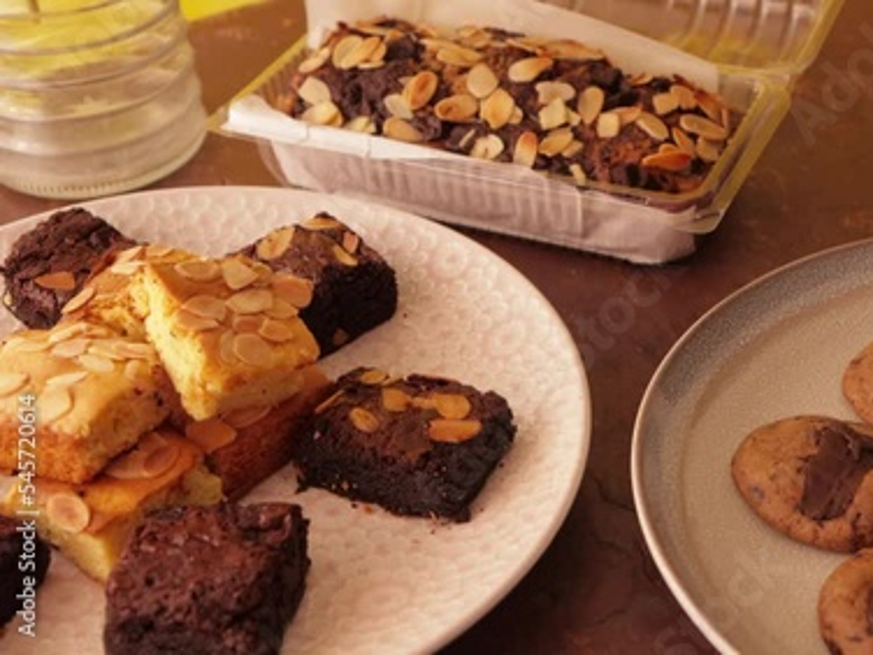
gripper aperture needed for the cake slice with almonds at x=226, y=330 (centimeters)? 5.1 cm.
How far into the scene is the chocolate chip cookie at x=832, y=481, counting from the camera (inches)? 25.9 in.
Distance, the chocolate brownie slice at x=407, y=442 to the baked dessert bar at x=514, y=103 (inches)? 6.5 in.
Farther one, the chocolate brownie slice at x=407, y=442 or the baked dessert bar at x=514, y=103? The baked dessert bar.
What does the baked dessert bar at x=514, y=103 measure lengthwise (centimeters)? 15.2 cm.
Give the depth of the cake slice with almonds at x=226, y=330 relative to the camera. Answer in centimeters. 69.6 cm.
